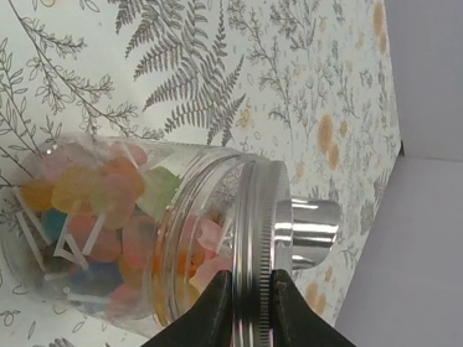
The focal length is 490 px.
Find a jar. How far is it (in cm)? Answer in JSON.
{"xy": [127, 226], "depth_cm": 19.1}
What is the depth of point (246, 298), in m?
0.135
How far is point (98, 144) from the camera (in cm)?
22.5
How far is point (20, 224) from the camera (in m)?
0.215
